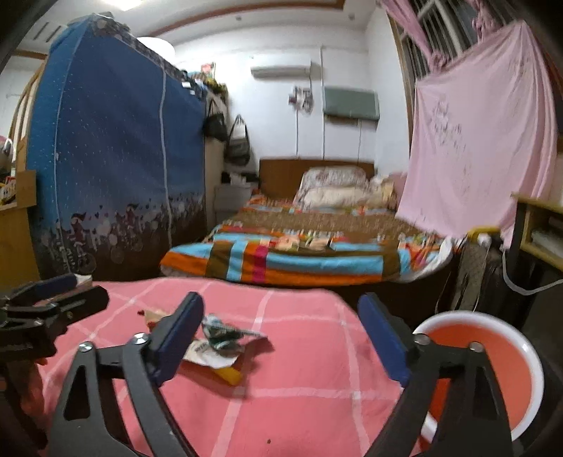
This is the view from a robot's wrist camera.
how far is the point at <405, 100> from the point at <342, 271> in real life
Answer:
Roughly 1.90 m in a straight line.
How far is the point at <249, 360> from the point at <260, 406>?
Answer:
It comes to 0.06 m.
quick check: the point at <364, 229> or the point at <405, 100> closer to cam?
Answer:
That's the point at <364, 229>.
